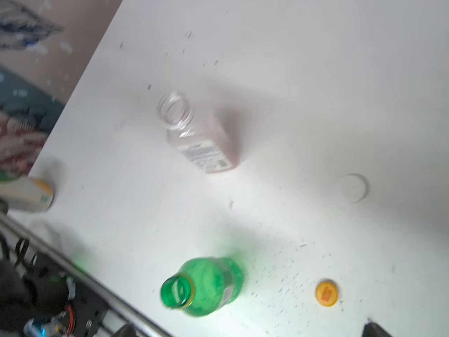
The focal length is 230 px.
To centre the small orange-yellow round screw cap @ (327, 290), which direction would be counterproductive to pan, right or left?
Left.
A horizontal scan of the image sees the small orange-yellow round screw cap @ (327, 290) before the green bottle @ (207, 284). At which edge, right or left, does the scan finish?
Left.
